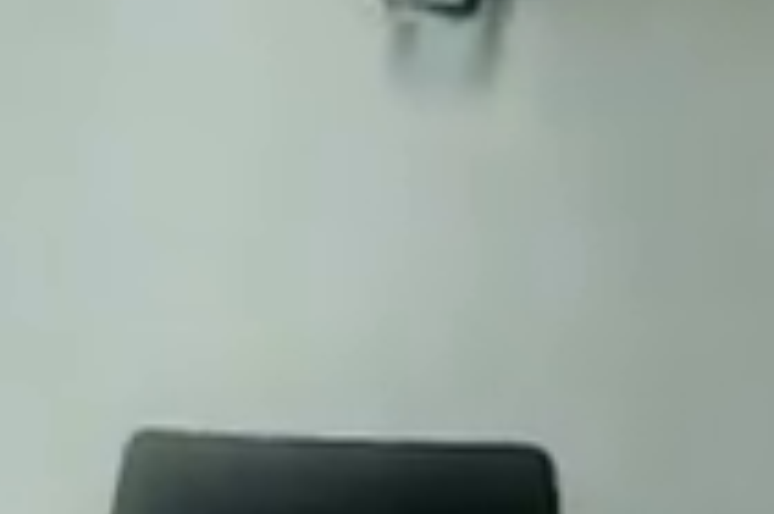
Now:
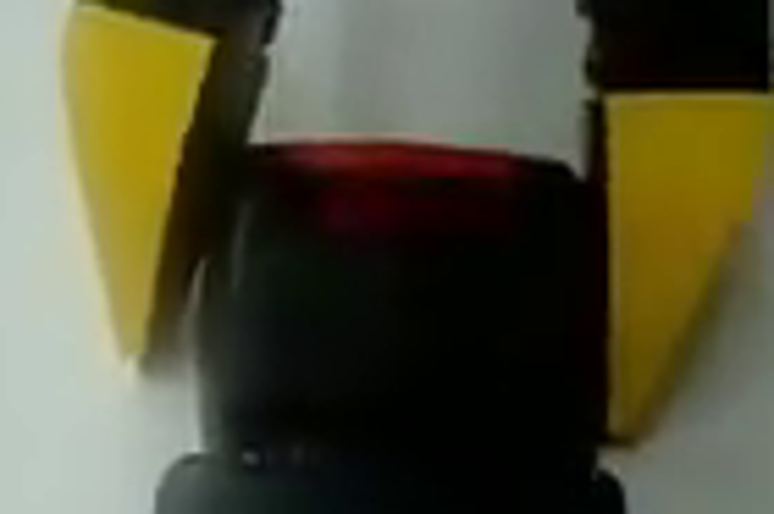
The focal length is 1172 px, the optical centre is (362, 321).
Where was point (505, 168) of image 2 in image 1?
moved
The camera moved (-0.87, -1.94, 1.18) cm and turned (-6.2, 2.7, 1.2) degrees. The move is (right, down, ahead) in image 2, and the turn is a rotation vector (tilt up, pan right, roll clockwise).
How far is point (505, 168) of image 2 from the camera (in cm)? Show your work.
Same point in image 1: it moved, so can't triangulate
Depth ~ 15.3 cm
